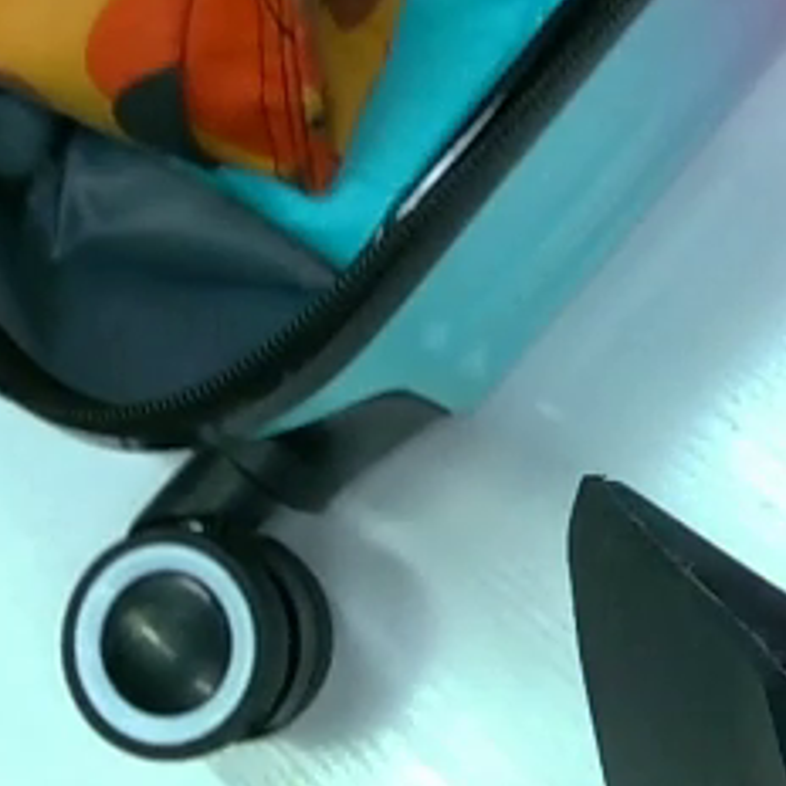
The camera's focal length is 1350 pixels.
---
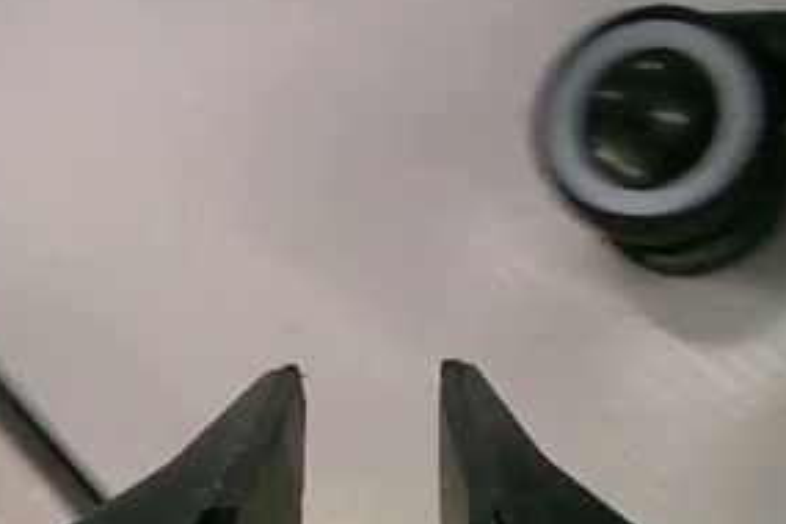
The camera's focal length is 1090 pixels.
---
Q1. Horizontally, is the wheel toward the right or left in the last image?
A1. Right

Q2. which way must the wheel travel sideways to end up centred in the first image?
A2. Right

